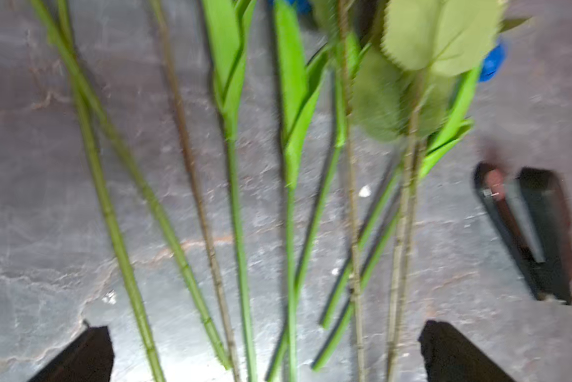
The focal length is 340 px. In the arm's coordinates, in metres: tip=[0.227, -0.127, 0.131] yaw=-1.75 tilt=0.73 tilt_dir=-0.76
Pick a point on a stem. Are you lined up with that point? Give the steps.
Stem: pixel (233, 153)
Going straight down, the gripper lands at: (181, 264)
Error right in the picture ≈ 0.032 m
Error up in the picture ≈ 0.064 m
Picture right, in the arm's axes = (cos(yaw), sin(yaw)) = (cos(-1.75), sin(-1.75)) = (-0.178, -0.984)
Picture up, in the arm's axes = (-sin(yaw), cos(yaw)) = (0.984, -0.178)
Move = error right × picture right + error up × picture up = 0.032 × (-0.178, -0.984) + 0.064 × (0.984, -0.178) = (0.057, -0.043) m
Target = tip + move = (0.227, -0.127) + (0.057, -0.043) = (0.284, -0.170) m
Distance to move = √(0.057² + (-0.043)²) = 0.071 m
Lined up (within 0.02 m)? 0.071 ≥ 0.02, so no
